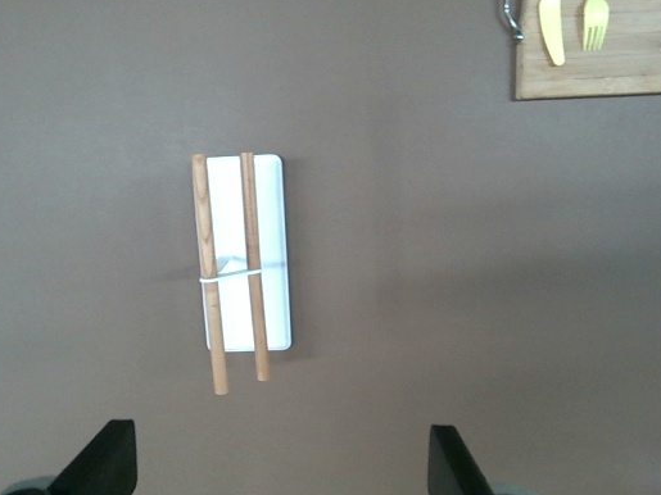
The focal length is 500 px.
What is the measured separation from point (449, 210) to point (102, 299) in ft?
1.458

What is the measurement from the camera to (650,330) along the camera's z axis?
2.085ft

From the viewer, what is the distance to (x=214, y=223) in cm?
58.6

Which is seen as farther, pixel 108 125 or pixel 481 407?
pixel 481 407

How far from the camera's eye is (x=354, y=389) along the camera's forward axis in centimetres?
63.8

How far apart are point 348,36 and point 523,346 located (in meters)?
0.435

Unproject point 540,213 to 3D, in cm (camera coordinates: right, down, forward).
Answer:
(25.5, -4.1, 61.1)

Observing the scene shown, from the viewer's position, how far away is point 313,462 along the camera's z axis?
651 mm

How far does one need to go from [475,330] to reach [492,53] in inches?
13.05

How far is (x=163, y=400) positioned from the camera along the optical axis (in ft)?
2.078

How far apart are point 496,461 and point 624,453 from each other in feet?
0.560

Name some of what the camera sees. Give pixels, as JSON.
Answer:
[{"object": "tray", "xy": [270, 304]}]

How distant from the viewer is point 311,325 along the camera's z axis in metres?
0.624

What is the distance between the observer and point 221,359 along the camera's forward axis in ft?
1.652

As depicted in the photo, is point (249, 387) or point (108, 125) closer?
point (108, 125)

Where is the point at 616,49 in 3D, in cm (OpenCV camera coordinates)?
(32.4, -22.4, 57.7)

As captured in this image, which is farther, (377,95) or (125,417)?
(125,417)

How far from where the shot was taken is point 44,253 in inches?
23.67
